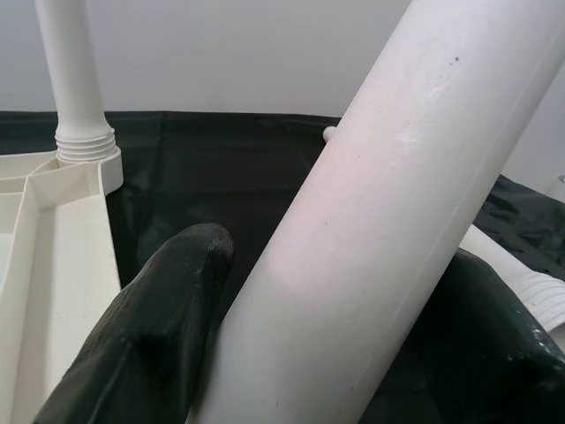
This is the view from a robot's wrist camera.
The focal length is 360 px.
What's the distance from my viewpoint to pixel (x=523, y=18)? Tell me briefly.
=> Pixel (x=523, y=18) is at a depth of 6.3 cm.
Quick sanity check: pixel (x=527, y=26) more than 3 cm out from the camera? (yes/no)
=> yes
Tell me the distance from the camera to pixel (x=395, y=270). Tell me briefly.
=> Judging by eye, pixel (x=395, y=270) is 6.4 cm from the camera.
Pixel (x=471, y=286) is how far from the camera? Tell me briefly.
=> The camera is separated from pixel (x=471, y=286) by 6.7 cm.
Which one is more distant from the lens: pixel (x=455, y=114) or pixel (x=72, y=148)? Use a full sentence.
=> Comparing pixel (x=72, y=148) and pixel (x=455, y=114), the more distant object is pixel (x=72, y=148).
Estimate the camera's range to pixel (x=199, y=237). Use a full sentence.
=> In this image, the depth of pixel (x=199, y=237) is roughly 8.1 cm.
